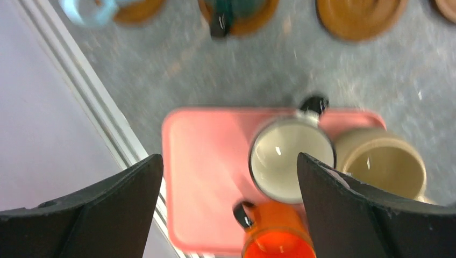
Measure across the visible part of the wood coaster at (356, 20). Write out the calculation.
Actual span ≈ 9.4 cm
Edge pixels: (321, 20), (397, 20)
Span in pixels = 397 − 321 = 76 px
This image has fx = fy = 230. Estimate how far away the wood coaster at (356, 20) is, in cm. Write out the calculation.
Distance from the camera = focal length × actual span ÷ span in pixels = 230 × 9.4 ÷ 76 = 28.4 cm
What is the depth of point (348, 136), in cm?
25.3
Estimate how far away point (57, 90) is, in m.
0.348
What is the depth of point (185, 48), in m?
0.328
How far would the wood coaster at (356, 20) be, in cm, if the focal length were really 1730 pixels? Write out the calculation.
Distance from the camera = focal length × actual span ÷ span in pixels = 1730 × 9.4 ÷ 76 = 214.0 cm
